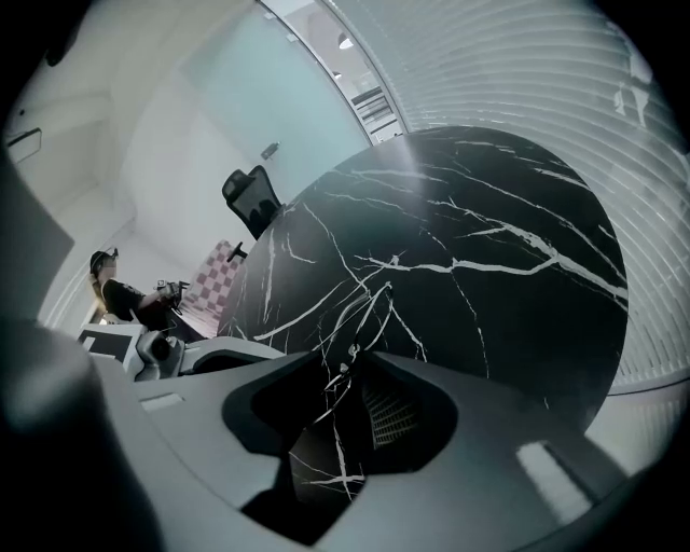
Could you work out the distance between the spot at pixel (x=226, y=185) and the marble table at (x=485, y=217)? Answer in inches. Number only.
70.7
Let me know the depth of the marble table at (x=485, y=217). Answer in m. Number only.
0.143
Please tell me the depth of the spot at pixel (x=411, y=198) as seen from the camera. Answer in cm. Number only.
22.6
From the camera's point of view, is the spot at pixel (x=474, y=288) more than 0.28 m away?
nope
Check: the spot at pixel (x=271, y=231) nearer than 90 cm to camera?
yep
